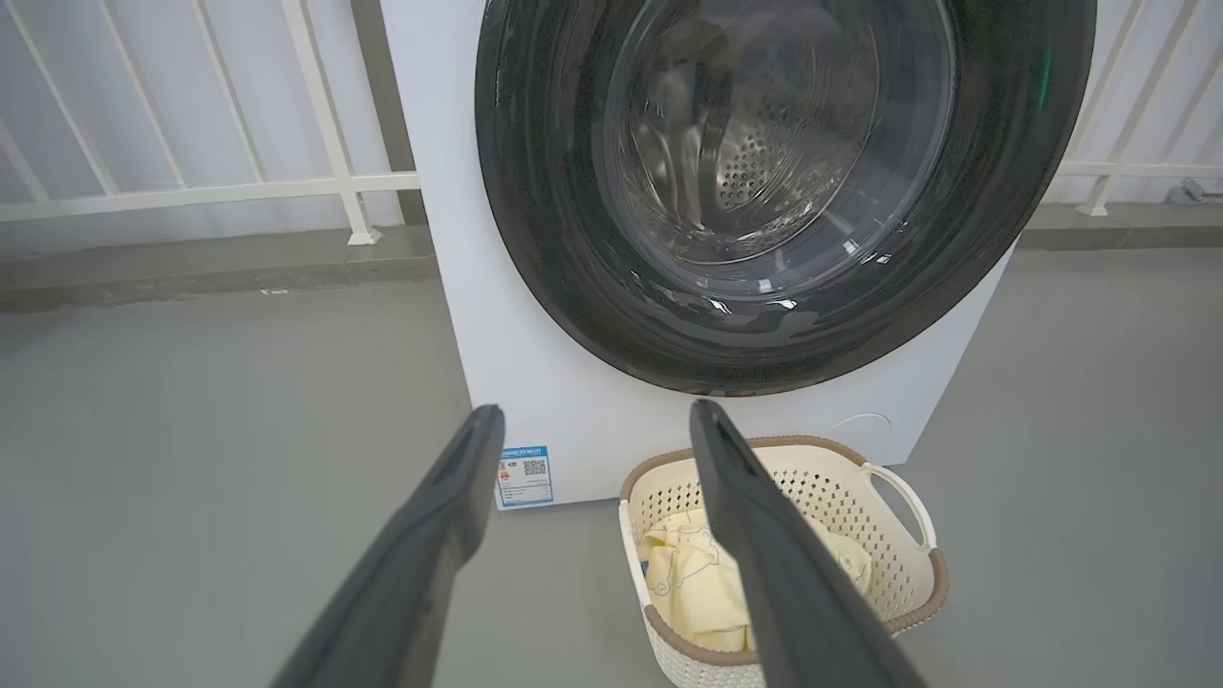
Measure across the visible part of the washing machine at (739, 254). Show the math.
Actual size ≈ 50.6 cm
Edges: (437, 254), (1009, 254)
Size in pixels = 1009 − 437 = 572 px
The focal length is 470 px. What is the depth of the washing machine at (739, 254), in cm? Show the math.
Depth = focal length × actual size ÷ size in pixels = 470 × 50.6 ÷ 572 = 41.6 cm
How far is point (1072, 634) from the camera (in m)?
0.472
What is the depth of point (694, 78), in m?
0.381
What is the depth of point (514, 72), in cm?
30.6
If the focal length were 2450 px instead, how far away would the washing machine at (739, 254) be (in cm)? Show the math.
Depth = focal length × actual size ÷ size in pixels = 2450 × 50.6 ÷ 572 = 216.7 cm
